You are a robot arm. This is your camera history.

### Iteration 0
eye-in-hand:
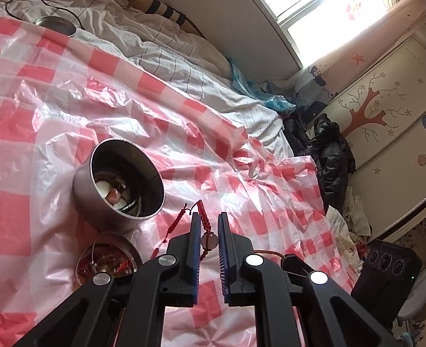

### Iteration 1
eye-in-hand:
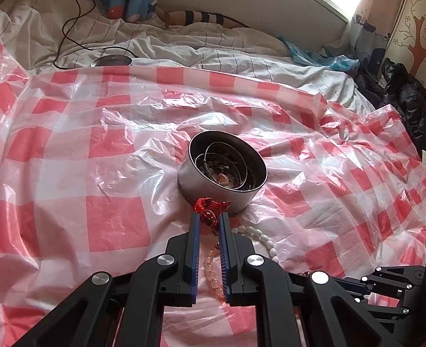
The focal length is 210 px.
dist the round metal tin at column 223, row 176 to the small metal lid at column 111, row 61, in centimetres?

38.8 cm

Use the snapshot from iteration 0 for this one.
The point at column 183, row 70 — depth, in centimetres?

58.6 cm

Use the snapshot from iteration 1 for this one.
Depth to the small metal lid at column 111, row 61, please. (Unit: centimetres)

40.3 cm

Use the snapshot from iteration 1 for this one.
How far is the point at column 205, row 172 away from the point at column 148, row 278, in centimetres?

19.0 cm

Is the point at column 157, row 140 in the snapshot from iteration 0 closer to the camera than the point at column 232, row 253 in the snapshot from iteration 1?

No

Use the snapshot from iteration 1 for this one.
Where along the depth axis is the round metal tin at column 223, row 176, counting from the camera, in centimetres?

25.9 cm

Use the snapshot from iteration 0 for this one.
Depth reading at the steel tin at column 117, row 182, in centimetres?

23.7 cm

